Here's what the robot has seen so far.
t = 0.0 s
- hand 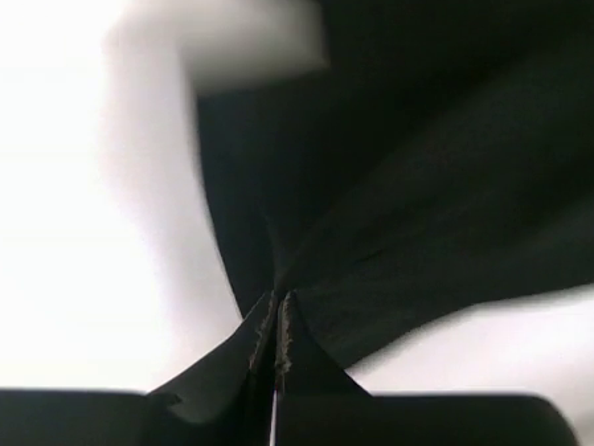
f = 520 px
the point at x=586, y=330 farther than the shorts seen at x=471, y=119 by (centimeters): 12.9
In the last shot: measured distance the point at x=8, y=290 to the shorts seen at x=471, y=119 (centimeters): 24.2
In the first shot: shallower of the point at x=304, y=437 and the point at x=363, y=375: point at x=304, y=437
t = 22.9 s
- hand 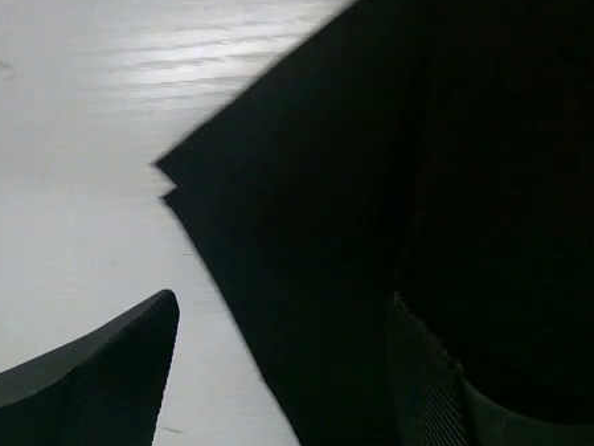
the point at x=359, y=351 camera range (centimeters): 20.8
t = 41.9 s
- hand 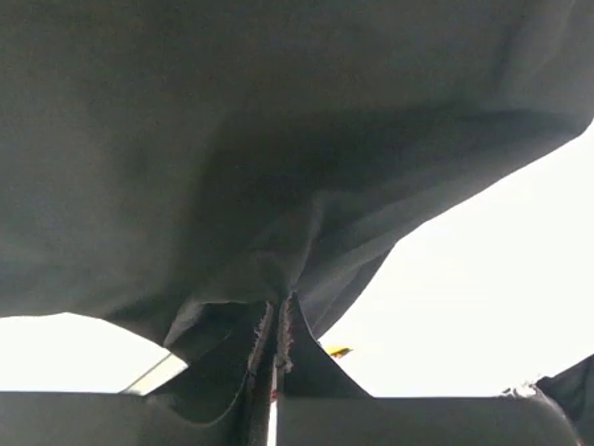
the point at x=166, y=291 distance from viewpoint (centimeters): 20.7
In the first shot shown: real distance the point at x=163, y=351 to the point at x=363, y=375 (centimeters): 13.1
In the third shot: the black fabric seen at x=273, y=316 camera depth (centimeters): 12.4
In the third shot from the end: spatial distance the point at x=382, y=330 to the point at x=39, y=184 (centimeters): 19.6
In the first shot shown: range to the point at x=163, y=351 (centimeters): 29.3
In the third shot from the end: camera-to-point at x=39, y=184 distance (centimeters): 24.2
